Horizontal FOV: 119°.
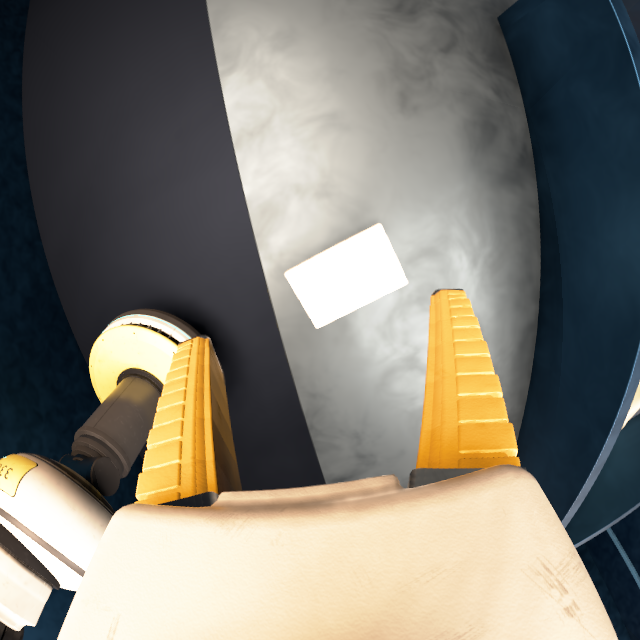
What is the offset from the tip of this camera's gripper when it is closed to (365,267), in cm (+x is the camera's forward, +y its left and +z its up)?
(13.9, -4.5, 6.1)

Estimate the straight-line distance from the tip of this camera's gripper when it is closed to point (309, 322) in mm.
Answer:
173

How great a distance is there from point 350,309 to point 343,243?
0.230 feet

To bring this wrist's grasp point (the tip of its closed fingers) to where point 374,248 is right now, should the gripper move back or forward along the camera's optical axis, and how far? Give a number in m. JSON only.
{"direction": "forward", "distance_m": 0.131}

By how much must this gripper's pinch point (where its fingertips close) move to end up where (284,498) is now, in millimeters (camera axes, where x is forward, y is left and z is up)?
(-116, 8, -26)

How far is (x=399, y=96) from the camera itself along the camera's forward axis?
0.248 meters

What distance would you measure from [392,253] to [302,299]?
0.341 feet

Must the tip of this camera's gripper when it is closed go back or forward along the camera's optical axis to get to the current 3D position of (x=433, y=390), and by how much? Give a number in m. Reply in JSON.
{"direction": "back", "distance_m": 0.083}

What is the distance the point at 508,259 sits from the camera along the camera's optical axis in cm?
31.1

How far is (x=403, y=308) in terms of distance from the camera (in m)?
0.334

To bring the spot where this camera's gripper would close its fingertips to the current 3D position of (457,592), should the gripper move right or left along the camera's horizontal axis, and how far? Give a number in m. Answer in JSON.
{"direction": "right", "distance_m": 0.016}

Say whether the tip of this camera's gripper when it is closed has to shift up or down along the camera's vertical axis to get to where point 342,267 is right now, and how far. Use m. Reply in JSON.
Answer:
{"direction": "up", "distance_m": 0.061}

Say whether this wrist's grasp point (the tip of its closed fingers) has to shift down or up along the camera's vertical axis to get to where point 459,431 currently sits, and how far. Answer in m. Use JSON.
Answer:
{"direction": "down", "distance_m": 0.018}

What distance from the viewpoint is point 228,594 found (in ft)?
0.099

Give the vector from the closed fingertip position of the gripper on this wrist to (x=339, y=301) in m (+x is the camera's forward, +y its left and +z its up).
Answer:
(0.152, -0.020, 0.028)

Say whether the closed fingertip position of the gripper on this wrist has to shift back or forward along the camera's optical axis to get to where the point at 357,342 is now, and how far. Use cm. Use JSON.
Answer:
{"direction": "forward", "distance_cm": 18.2}

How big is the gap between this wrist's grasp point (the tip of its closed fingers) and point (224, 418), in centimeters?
7.1

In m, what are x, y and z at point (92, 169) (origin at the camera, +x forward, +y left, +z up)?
(0.792, 0.803, 0.531)

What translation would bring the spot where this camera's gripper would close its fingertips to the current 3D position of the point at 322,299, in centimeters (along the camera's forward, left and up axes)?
(15.2, -0.2, 3.0)

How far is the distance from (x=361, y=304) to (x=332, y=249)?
66mm
